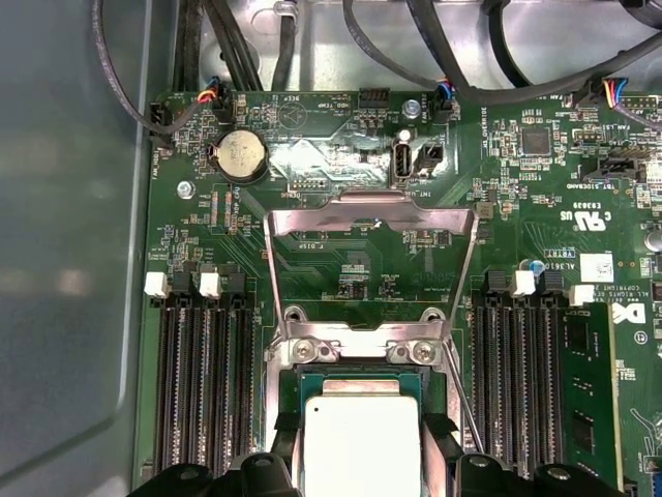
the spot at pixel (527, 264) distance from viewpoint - 16.4 centimetres
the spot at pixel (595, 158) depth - 16.9 centimetres
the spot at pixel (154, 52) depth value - 17.7 centimetres
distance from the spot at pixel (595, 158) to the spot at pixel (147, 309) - 19.5 centimetres
